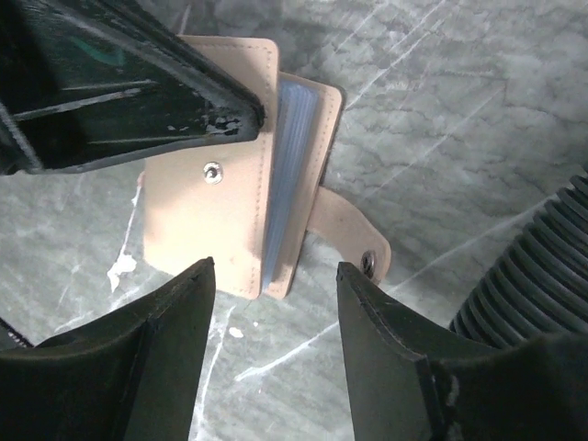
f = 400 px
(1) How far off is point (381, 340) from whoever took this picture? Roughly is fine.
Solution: 3 inches
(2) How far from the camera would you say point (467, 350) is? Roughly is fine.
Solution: 3 inches
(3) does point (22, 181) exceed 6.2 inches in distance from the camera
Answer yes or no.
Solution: yes
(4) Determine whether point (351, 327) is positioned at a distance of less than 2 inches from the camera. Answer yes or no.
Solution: no
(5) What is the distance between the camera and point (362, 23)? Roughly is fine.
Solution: 6 inches
